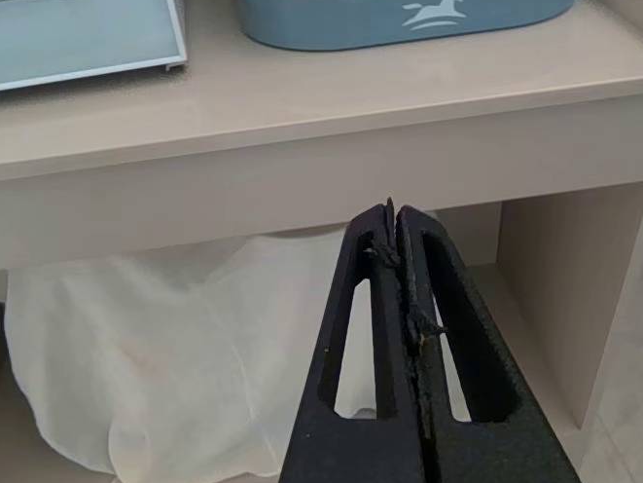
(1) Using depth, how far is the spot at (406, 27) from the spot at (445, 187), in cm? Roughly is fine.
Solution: 15
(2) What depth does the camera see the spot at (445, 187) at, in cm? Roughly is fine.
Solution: 53
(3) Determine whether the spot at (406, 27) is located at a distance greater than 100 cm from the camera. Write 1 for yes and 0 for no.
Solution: 0
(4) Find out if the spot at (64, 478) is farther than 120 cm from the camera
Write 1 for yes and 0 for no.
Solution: 0
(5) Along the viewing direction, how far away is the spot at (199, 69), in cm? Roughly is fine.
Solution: 56
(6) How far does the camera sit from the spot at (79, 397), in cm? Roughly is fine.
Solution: 75
